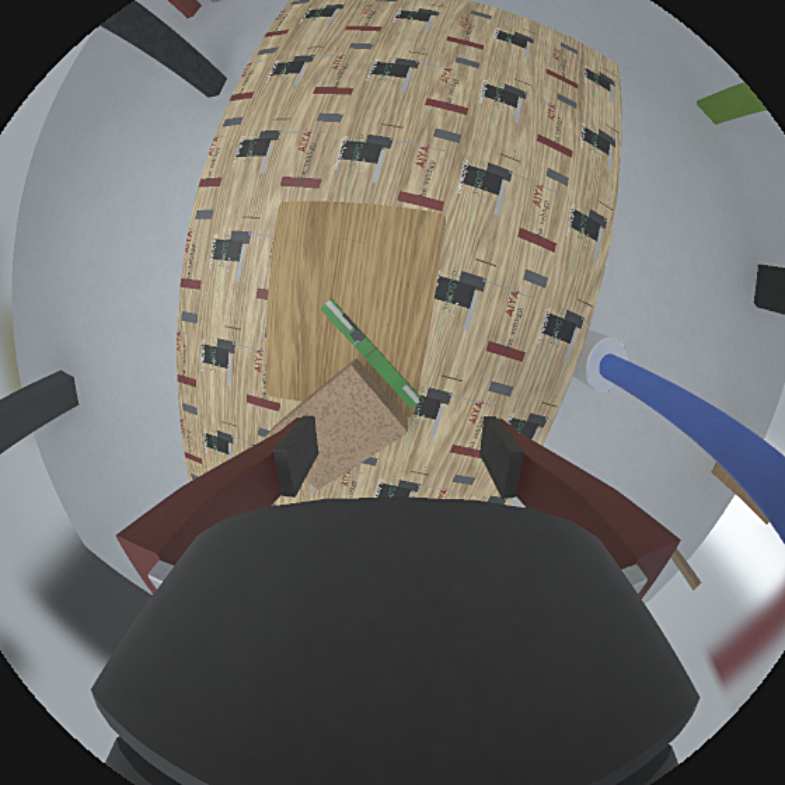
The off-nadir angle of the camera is 21°.
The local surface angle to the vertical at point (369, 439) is 90°.
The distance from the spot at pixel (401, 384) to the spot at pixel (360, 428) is 82 mm.
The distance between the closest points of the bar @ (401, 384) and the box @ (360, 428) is 10 mm.
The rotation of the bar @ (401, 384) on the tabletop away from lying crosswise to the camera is 49°.
